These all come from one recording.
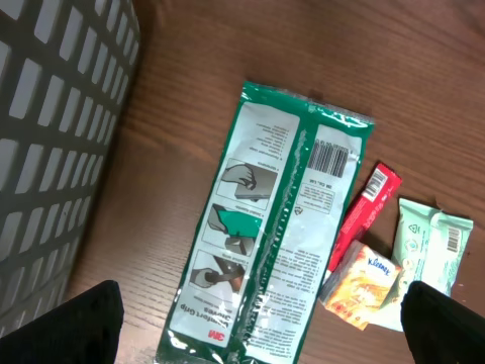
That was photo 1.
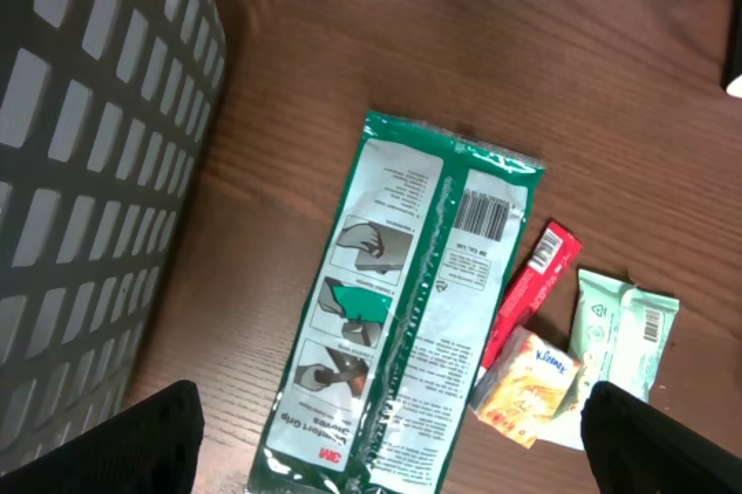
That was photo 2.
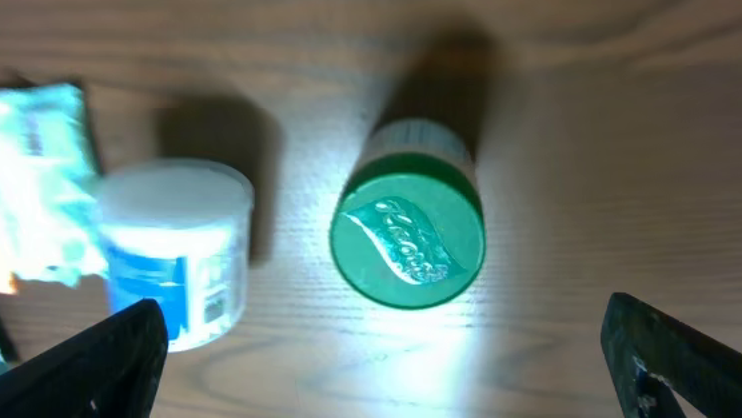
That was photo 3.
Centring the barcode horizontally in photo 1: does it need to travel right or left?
Left.
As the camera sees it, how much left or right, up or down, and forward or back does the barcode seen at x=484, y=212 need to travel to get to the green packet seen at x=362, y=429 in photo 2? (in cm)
Left 8.9cm, down 15.7cm, back 0.9cm.
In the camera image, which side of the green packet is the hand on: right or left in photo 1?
Left.
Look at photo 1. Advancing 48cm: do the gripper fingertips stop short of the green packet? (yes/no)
No.
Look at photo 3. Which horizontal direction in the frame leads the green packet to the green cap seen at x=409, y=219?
Right.
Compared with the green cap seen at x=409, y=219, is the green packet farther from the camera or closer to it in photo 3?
Farther.
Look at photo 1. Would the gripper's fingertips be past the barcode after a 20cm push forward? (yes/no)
No.
